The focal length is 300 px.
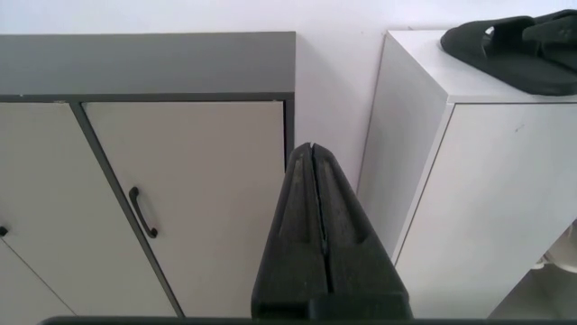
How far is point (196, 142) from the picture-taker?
0.397m

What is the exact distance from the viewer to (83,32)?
1.985 ft

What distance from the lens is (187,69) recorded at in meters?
0.426

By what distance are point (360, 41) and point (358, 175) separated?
0.352m

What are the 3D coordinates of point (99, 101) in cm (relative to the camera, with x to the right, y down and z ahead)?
(-22.9, -7.7, 37.3)

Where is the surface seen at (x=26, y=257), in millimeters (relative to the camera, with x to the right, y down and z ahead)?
(-520, 187, 611)

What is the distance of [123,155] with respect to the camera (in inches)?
16.58

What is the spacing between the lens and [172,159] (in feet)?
1.371

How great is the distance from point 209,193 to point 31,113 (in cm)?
24.7

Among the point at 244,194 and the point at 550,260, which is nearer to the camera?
the point at 244,194

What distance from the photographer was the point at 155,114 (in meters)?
0.376

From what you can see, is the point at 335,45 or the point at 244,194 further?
the point at 335,45

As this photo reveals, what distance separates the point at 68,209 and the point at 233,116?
35.2 cm

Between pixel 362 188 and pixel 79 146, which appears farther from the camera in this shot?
pixel 362 188

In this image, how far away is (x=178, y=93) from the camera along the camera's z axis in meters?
0.362

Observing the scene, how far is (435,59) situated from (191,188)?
0.406m

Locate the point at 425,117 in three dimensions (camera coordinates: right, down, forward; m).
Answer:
(0.189, -0.064, 0.410)

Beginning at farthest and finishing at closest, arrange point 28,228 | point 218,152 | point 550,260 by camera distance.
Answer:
1. point 550,260
2. point 28,228
3. point 218,152

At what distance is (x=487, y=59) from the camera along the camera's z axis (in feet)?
1.286

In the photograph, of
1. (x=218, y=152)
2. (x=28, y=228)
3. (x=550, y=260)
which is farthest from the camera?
(x=550, y=260)

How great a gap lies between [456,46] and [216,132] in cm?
36.7

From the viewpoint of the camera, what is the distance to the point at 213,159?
0.413 metres

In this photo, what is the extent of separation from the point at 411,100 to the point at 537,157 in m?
0.177
